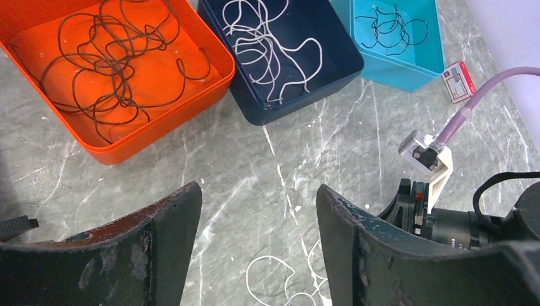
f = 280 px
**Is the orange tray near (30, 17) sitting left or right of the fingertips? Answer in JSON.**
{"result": "left"}

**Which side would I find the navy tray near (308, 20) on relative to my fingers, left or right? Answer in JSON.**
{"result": "right"}

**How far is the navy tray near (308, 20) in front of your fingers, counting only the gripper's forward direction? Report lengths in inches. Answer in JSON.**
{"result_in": 14.6}

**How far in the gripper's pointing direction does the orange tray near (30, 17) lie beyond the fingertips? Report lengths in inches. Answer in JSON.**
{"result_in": 8.6}

